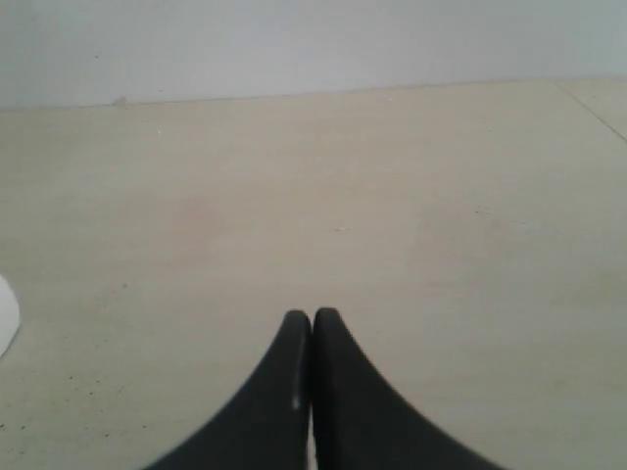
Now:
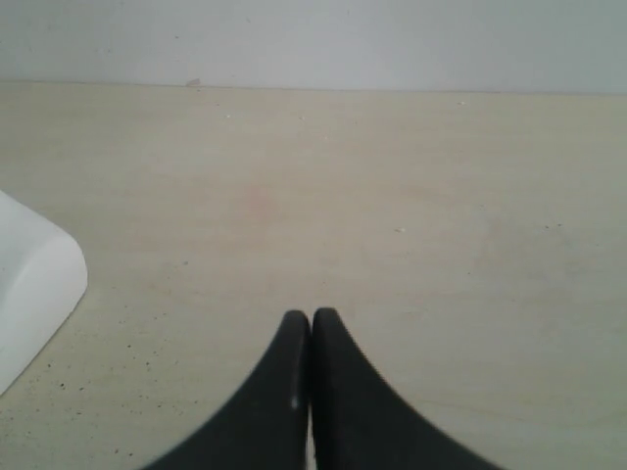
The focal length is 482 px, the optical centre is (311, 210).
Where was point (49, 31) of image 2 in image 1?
out of view
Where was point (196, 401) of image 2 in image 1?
[145, 426]
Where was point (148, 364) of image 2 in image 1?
[92, 394]
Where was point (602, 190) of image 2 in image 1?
[524, 172]
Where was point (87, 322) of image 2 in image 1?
[24, 359]
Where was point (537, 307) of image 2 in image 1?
[471, 289]
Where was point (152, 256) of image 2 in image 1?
[88, 282]
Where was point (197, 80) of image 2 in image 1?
[125, 98]
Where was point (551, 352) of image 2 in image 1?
[487, 330]
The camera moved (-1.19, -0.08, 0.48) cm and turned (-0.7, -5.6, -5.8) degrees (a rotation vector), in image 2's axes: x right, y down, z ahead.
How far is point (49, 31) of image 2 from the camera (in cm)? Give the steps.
Same point in image 1: out of view, so can't triangulate
Estimated depth ≈ 64.7 cm
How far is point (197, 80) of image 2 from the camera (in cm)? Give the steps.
Same point in image 1: (125, 98)
Lens distortion: small
With the camera's turn undone = (125, 98) rotated by (0.7, 5.6, 5.8) degrees = (189, 80)
Parallax in x = 189 - 197 = -8 px, too small to triangulate
Estimated depth ≈ 67.5 cm
